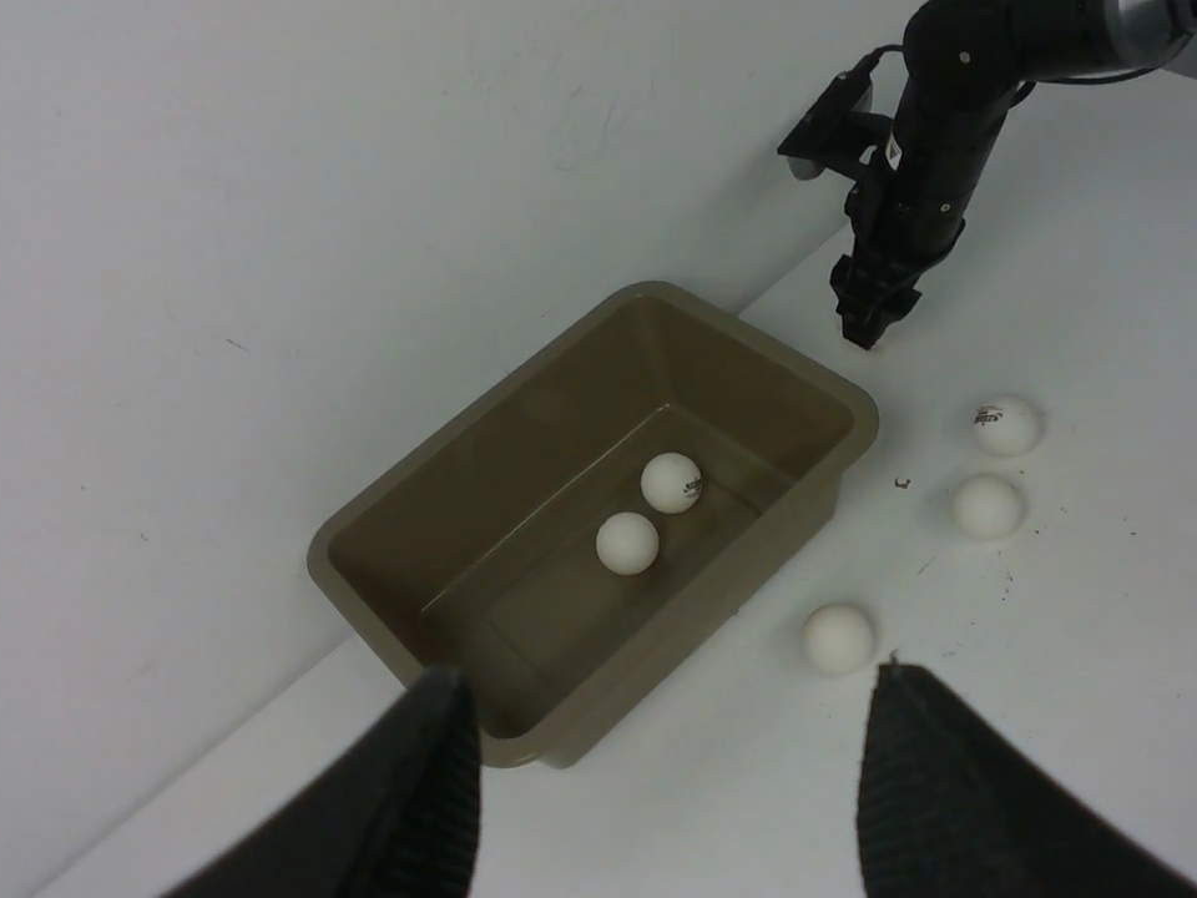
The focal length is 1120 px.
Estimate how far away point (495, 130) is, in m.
0.643
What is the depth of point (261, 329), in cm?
60.5
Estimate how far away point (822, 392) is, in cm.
66.9
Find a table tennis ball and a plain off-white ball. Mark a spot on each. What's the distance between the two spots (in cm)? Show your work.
Table tennis ball: pixel (625, 538), depth ≈ 69.9 cm
Plain off-white ball: pixel (985, 506), depth ≈ 65.5 cm
Difference across the image ≈ 21.1 cm
Depth difference = 69.9 - 65.5 = 4.4 cm
Straight-line distance = √(difference across the image² + depth difference²) = √(21.1² + 4.4²) = 21.6 cm
